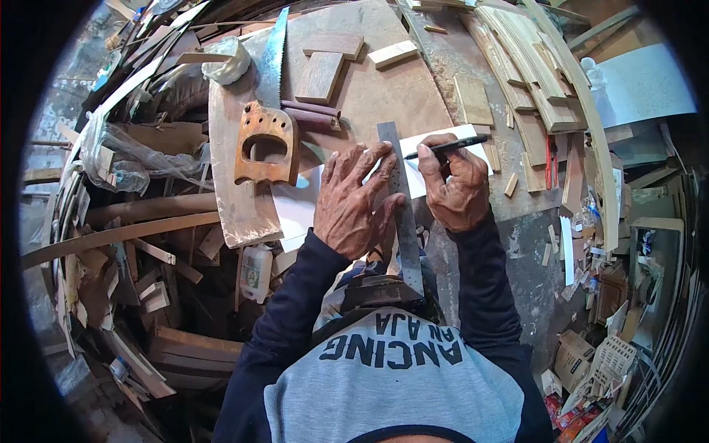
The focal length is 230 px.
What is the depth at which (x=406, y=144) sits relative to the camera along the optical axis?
291 millimetres

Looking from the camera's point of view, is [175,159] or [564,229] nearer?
[175,159]

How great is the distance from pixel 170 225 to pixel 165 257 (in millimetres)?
340

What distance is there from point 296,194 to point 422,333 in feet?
0.87

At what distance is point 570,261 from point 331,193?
1.88m

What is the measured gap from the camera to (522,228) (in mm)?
1247

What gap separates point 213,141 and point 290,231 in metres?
0.23

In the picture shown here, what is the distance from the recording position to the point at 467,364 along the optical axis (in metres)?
0.21

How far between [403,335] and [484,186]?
0.22 m

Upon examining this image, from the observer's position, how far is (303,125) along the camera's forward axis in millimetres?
307

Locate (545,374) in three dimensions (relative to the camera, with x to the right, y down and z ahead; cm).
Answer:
(151.2, 123.4, 116.2)

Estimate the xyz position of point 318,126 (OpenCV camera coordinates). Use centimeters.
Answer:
(-6.9, -14.6, 29.4)

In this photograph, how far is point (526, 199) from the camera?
0.39 meters

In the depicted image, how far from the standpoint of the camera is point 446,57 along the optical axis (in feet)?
1.18

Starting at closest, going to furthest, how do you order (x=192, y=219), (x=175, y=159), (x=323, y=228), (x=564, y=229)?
1. (x=323, y=228)
2. (x=175, y=159)
3. (x=192, y=219)
4. (x=564, y=229)

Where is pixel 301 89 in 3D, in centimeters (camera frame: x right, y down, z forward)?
(-9.9, -21.1, 28.5)

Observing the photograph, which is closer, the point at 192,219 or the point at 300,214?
the point at 300,214

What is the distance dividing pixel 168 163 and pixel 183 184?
13.00 inches

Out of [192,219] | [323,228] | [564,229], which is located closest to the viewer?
[323,228]

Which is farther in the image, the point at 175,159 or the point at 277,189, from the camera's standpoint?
the point at 175,159

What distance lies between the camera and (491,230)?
0.24 m

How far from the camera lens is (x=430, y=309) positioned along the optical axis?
427mm

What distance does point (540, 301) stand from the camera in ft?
4.13
